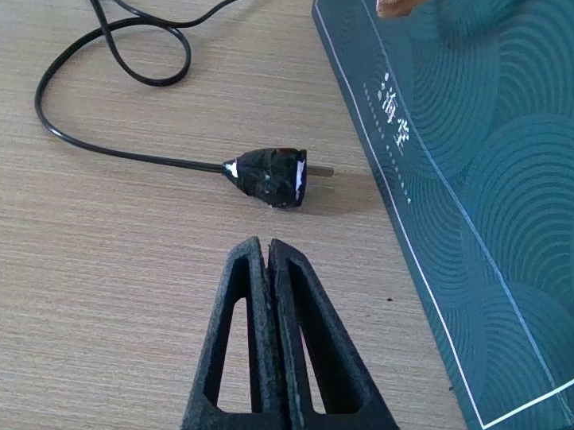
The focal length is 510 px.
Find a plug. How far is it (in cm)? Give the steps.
Location: (268, 173)
Opposite edges: (278, 148), (278, 207)
Size in the image = 207 - 148 = 59 px
Physical size ~ 3.1 cm
Distance from the camera = focal length * physical size / size in the image = 510 * 3.1 / 59 = 26.8 cm
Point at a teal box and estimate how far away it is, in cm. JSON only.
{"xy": [536, 95], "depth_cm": 16.9}
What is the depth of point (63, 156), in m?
0.295
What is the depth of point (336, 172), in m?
0.301
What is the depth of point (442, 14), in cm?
21.3
